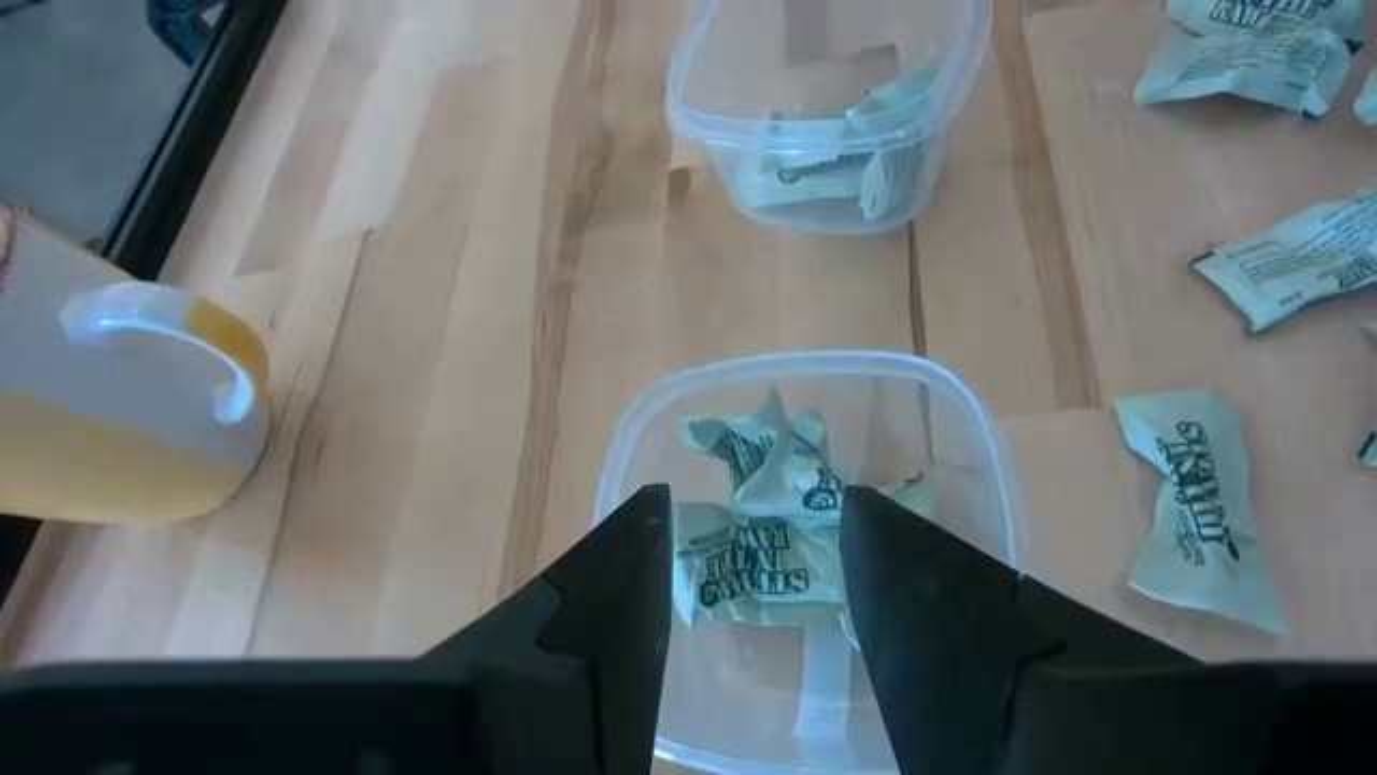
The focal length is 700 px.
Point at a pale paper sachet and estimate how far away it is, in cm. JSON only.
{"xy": [1201, 571], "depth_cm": 15.2}
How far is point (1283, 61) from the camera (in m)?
0.194
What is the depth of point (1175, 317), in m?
0.186
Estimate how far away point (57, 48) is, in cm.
266.7
